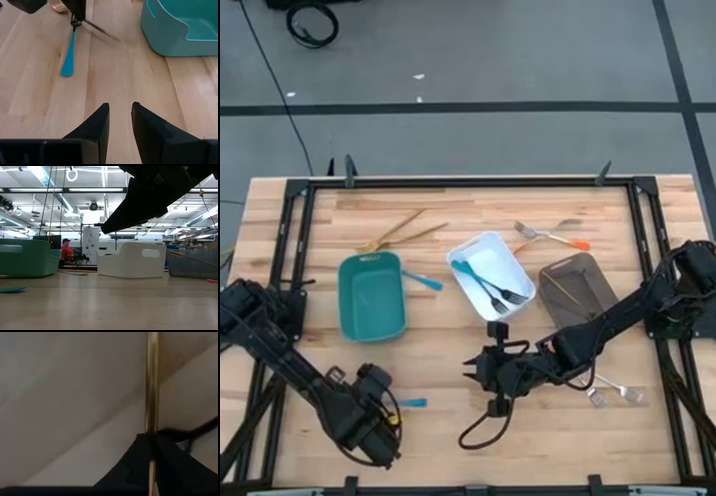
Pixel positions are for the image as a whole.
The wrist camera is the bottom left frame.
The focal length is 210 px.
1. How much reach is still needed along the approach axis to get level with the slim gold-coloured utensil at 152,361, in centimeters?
1.4 centimeters.
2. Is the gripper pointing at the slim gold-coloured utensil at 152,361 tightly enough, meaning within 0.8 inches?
No.
